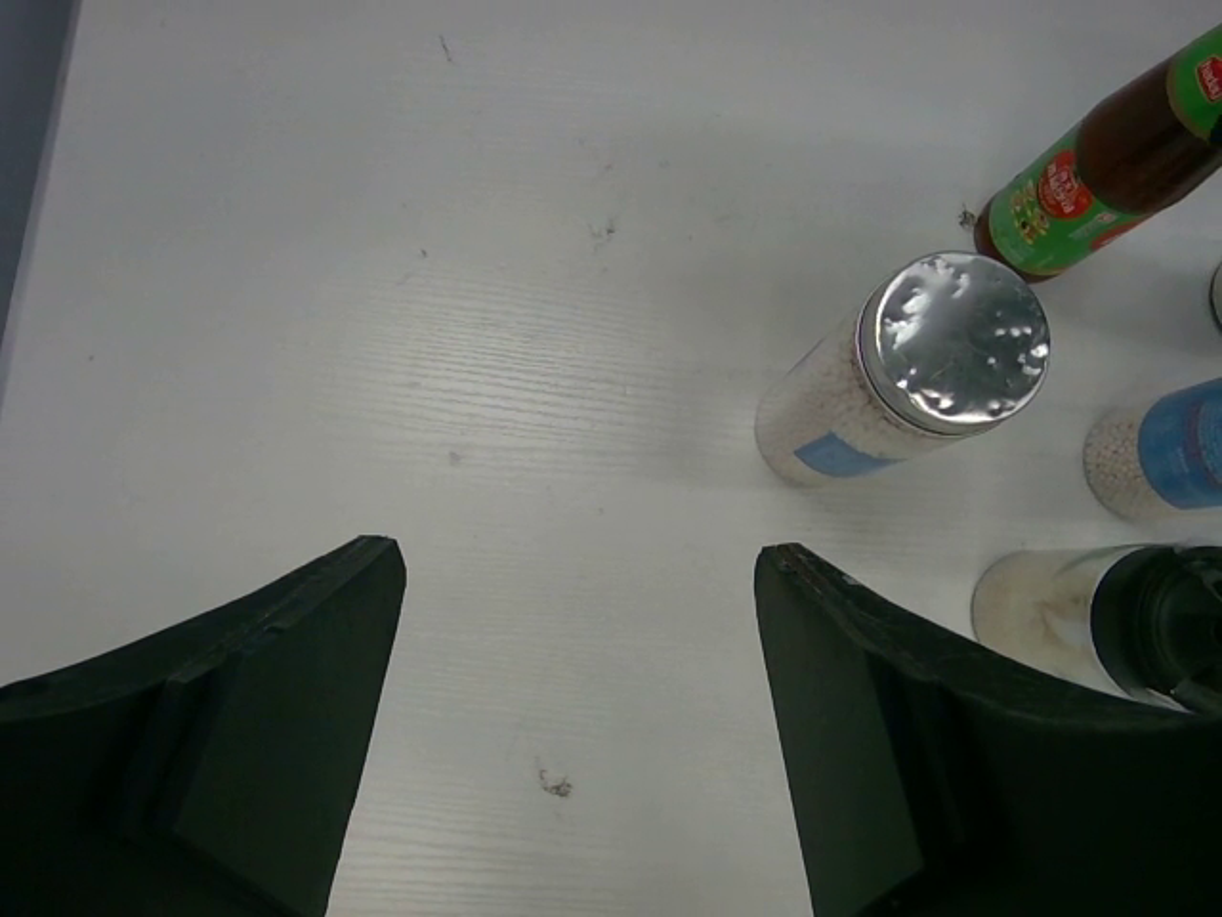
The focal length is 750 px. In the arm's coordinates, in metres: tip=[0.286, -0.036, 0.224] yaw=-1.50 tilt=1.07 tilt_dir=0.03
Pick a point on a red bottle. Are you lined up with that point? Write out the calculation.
Red bottle: pixel (1148, 144)
Where the gripper would land if lowered vertically: (560, 588)
Error right in the image ≈ 0.219 m
Error up in the image ≈ 0.164 m
Image right, in the arm's axes = (cos(yaw), sin(yaw)) = (cos(-1.50), sin(-1.50)) = (0.071, -0.997)
Image up, in the arm's axes = (-sin(yaw), cos(yaw)) = (0.997, 0.071)
Move = error right × image right + error up × image up = 0.219 × (0.071, -0.997) + 0.164 × (0.997, 0.071) = (0.179, -0.207) m
Target = tip + move = (0.286, -0.036) + (0.179, -0.207) = (0.465, -0.243) m
Distance to move = √(0.179² + (-0.207)²) = 0.274 m
Lined up (within 0.02 m)? 0.274 ≥ 0.02, so no
